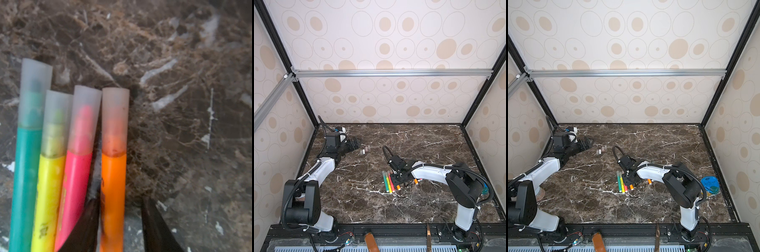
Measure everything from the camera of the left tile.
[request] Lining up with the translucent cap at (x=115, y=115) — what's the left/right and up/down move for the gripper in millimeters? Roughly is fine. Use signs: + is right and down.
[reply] (-3, -58)
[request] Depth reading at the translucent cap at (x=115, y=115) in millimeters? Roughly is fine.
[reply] 77
